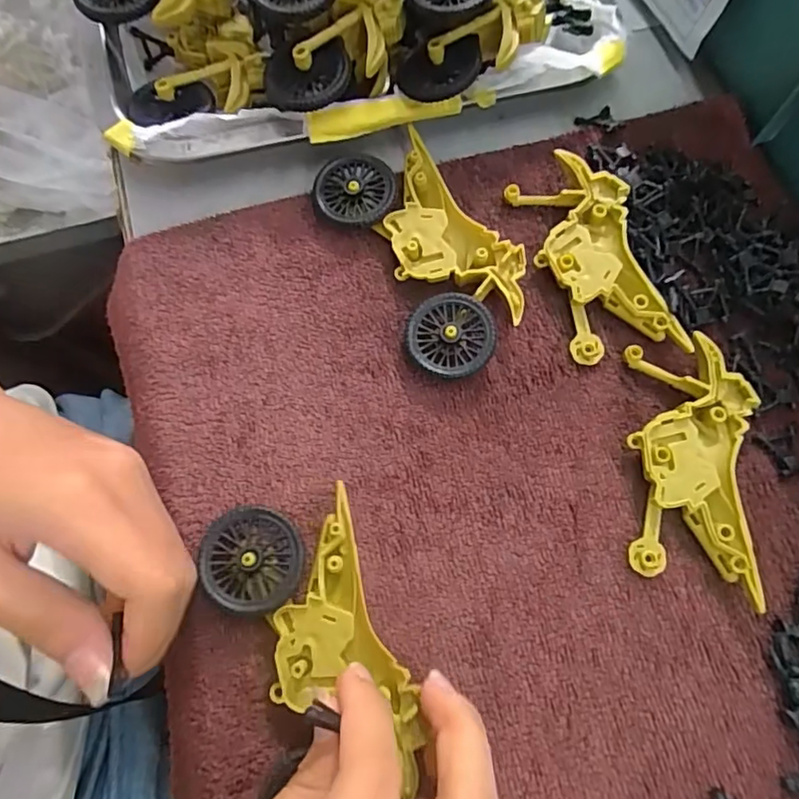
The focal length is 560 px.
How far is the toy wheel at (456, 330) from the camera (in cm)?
24.1
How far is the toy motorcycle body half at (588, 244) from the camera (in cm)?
25.4
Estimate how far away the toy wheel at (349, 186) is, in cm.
26.2
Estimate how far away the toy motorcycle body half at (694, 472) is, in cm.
22.9
